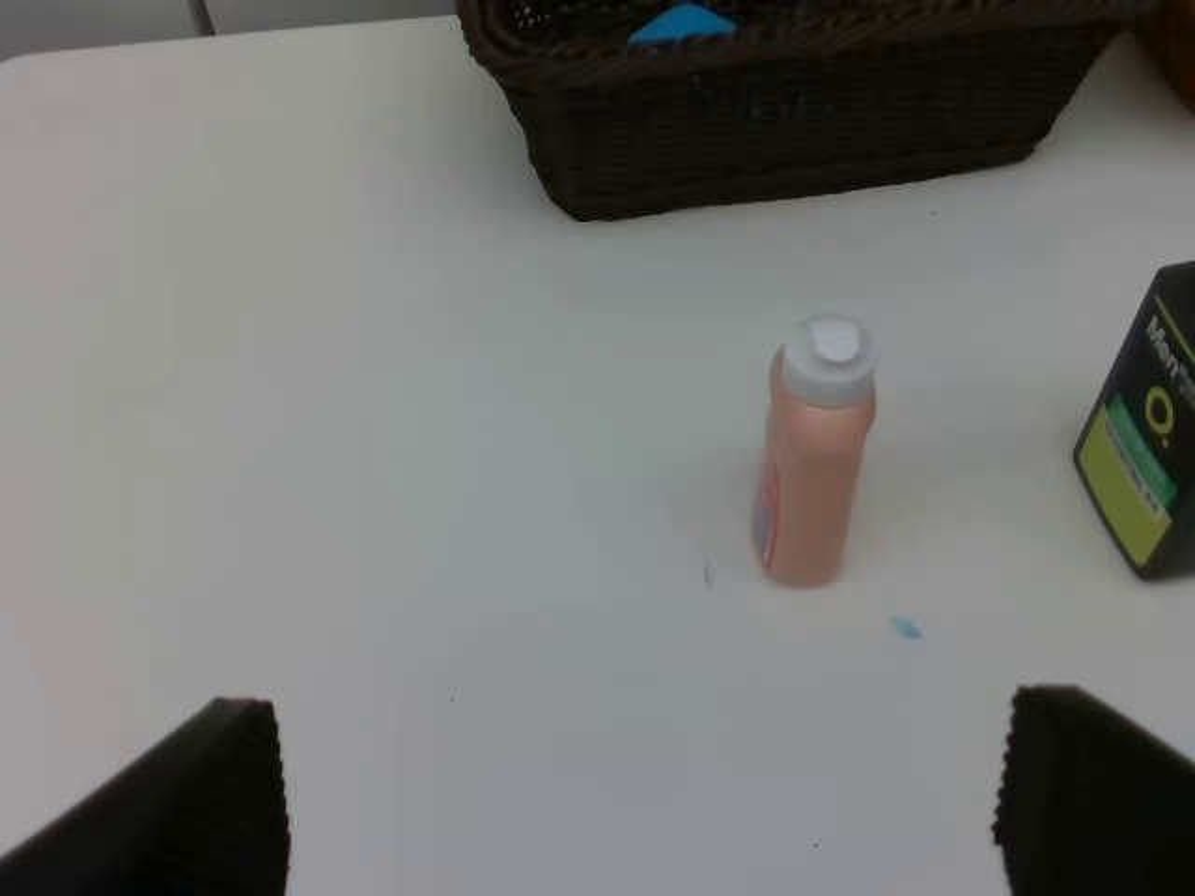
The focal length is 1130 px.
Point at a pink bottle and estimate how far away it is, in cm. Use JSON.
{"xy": [820, 458], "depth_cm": 35.7}
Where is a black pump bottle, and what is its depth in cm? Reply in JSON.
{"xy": [1149, 450], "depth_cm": 38.8}
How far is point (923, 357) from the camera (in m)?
0.496
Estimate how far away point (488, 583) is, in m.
0.429
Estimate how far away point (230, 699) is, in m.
0.402
